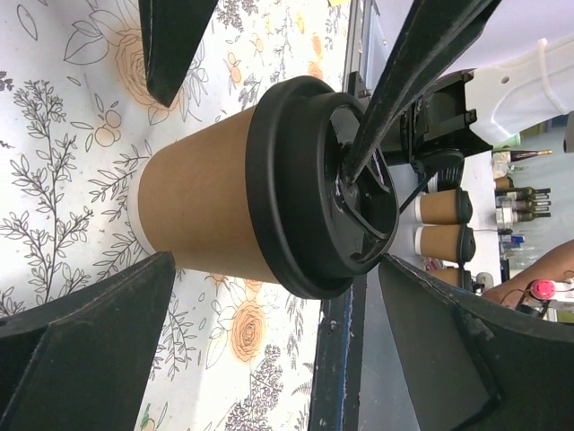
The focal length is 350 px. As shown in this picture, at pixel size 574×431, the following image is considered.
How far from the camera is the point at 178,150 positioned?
15.4 cm

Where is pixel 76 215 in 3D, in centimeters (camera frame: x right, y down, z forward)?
(-8.6, -0.1, 14.7)

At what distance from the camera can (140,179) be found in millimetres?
170

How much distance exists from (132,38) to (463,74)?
316 mm

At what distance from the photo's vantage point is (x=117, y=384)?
9.9cm

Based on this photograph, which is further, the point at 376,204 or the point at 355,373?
the point at 355,373

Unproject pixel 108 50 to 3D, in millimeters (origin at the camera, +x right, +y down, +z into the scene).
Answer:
(-81, -79, 164)

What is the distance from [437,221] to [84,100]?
29.58 inches

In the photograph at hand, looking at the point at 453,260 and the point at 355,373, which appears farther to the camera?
the point at 453,260

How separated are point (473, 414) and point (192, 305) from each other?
15.3cm

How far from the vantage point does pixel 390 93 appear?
10.3cm

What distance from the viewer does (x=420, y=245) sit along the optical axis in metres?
0.761

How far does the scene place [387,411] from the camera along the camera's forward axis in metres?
0.510

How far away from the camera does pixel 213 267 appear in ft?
0.494

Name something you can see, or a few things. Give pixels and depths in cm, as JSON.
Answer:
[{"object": "black lid", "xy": [305, 189], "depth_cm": 10.8}]

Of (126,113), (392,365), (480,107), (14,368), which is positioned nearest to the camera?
(14,368)

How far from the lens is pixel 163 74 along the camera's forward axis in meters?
0.132

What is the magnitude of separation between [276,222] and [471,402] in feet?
0.221
